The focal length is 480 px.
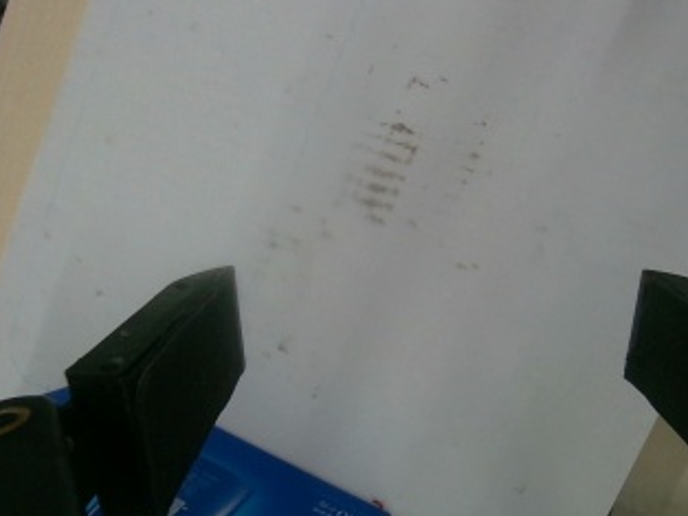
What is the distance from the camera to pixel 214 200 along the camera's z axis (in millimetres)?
373

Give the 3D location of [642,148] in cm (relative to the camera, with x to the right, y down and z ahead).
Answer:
(19.9, -7.3, 30.1)

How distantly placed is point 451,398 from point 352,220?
14.7 cm

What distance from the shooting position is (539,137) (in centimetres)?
31.5

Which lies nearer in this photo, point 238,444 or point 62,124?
point 238,444

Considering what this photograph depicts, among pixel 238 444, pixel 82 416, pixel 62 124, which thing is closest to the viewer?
pixel 82 416

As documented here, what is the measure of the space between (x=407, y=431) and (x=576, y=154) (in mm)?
229

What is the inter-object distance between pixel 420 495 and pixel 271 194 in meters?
0.249

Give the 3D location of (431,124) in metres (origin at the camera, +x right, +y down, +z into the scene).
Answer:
(0.062, -0.094, 0.331)

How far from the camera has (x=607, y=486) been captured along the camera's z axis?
1.039ft

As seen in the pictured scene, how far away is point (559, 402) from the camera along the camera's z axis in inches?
12.65

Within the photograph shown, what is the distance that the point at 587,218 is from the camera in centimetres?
31.1

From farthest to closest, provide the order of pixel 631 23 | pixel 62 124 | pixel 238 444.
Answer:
pixel 62 124, pixel 238 444, pixel 631 23

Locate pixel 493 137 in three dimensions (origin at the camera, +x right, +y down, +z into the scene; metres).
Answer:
(0.104, -0.083, 0.322)

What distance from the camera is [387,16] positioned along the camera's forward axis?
33.5 cm

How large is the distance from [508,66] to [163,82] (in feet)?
0.842

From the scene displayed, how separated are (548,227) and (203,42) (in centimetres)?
28.7

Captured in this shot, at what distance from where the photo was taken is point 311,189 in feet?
1.161

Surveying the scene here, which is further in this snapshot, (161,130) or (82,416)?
(161,130)

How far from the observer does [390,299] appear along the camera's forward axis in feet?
1.129

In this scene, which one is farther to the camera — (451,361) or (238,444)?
(238,444)

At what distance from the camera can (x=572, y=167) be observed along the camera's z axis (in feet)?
1.021

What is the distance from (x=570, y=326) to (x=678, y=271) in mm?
80
